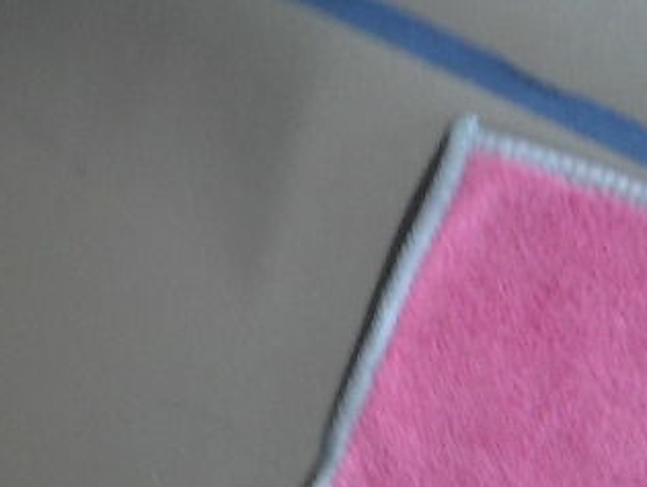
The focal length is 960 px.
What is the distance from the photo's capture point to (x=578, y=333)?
27.1cm

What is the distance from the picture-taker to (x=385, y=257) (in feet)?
0.854

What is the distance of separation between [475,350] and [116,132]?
0.370ft

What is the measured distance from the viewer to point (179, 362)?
25.2 cm

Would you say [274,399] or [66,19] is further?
[274,399]

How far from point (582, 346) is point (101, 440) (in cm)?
13.3

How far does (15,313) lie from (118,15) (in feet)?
0.267

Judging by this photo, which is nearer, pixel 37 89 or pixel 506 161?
pixel 37 89

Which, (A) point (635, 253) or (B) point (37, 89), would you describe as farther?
(A) point (635, 253)

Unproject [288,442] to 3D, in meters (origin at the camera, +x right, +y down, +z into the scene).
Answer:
(-0.010, 0.054, 0.260)

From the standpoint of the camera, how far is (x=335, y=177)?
256 mm

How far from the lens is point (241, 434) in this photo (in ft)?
0.843

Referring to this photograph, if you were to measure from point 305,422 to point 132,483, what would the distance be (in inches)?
1.95

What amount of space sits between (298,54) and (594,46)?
8.0 centimetres

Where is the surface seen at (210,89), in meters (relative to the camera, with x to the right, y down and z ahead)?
(-0.029, -0.040, 0.247)

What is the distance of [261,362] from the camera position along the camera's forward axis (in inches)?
10.09

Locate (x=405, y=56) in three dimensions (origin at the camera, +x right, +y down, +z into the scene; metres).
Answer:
(0.021, -0.049, 0.257)

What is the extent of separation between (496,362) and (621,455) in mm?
45

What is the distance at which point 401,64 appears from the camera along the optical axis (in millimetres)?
257

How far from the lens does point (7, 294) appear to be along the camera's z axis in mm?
241

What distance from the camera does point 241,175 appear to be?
0.251m
